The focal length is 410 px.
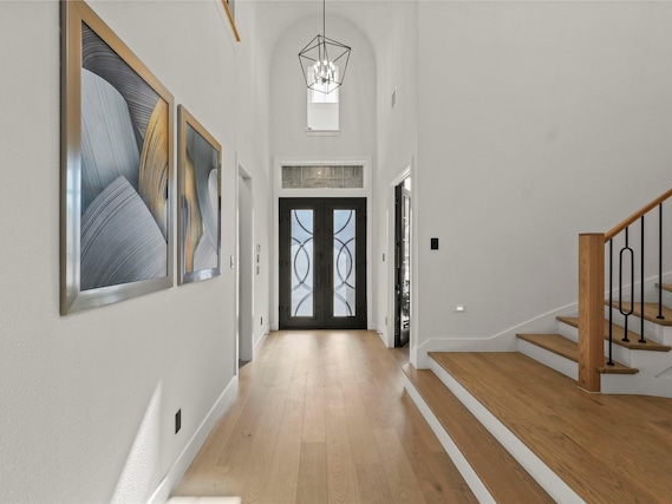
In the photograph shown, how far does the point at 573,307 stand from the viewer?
4018 mm

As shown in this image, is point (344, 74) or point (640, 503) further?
point (344, 74)

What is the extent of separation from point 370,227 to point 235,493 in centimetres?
478

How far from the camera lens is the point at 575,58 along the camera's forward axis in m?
3.99

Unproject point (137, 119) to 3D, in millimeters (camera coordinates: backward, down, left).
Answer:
(-1681, -544, 817)

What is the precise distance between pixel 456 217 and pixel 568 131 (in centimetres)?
133

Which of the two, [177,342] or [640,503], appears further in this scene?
[177,342]

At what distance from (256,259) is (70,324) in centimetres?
403

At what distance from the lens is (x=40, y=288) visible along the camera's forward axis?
1085 millimetres

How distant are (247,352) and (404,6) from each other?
4239 mm

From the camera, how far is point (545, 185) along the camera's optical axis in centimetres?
399

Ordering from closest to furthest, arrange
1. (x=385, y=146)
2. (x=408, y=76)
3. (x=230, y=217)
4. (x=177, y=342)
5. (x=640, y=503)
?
(x=640, y=503) → (x=177, y=342) → (x=230, y=217) → (x=408, y=76) → (x=385, y=146)

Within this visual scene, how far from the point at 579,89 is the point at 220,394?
4226 millimetres

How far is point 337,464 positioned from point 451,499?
67cm

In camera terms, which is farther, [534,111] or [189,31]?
[534,111]

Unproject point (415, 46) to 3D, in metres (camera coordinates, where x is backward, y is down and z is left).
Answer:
(-4.07, -2.01, -0.77)

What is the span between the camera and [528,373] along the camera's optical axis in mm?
3296

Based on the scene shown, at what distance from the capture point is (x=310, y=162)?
6.55 metres

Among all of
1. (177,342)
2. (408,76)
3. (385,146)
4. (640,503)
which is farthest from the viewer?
(385,146)

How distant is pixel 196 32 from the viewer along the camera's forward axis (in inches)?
101

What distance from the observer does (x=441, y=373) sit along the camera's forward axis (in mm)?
3641

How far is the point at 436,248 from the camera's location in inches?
158

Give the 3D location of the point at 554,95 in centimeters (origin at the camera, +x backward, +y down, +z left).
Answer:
(-400, -150, -209)
